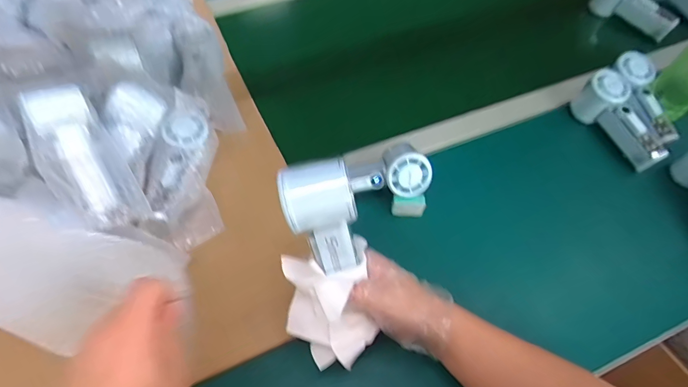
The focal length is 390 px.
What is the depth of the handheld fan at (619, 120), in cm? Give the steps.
Edge pixels: (585, 84), (668, 156)
Actual size ≈ 17.2 cm
Apparent size = √((668 - 585)² + (156 - 84)²) = 110 px
Depth = focal length × actual size / apparent size = 390 × 17.2 / 110 = 61.0 cm
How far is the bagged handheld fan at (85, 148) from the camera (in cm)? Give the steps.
Edge pixels: (36, 90), (118, 227)
Actual size ≈ 17.7 cm
Apparent size = √((118 - 36)² + (227 - 90)²) = 160 px
Depth = focal length × actual size / apparent size = 390 × 17.7 / 160 = 43.1 cm
